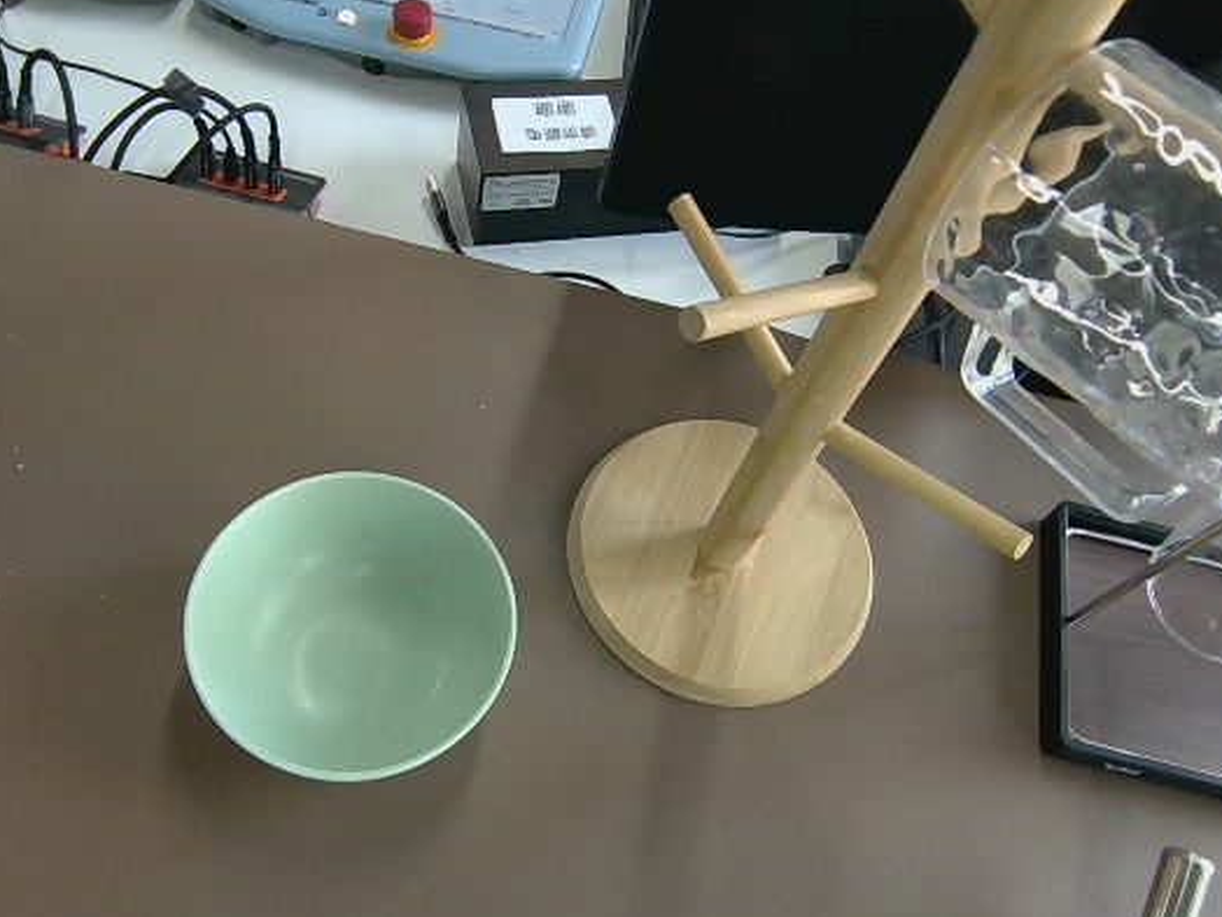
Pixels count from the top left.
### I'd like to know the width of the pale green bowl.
13.4 cm

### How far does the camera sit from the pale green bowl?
48.7 cm

